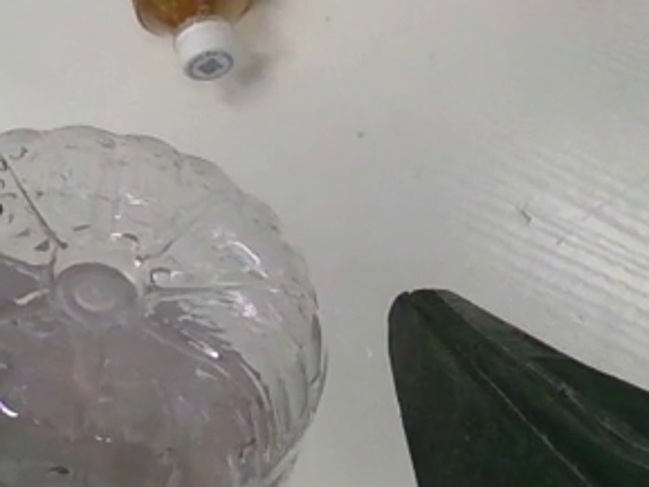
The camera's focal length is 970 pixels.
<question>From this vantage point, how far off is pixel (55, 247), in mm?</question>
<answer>130 mm</answer>
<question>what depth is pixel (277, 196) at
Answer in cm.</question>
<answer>49.2 cm</answer>
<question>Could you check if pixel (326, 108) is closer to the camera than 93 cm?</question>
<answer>Yes</answer>
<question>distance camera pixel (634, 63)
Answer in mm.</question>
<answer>421 mm</answer>
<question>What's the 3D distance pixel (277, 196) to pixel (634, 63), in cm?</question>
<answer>17.2 cm</answer>
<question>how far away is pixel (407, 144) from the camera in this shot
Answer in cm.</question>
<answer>46.3 cm</answer>
